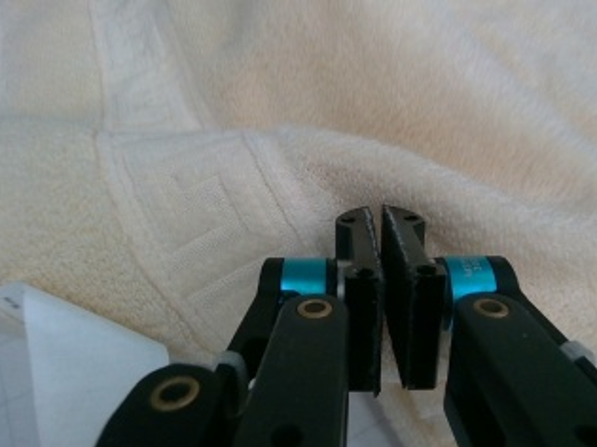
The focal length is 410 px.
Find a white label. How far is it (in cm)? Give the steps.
Location: (84, 349)
Endpoints: (30, 373), (169, 357)
Apparent size = sqrt((169 - 30)**2 + (373 - 357)**2) = 140 px
True size ~ 4.1 cm
Depth = focal length * true size / apparent size = 410 * 4.1 / 140 = 12.0 cm
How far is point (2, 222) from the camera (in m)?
0.138
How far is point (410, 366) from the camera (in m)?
0.087
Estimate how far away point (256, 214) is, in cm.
15.1
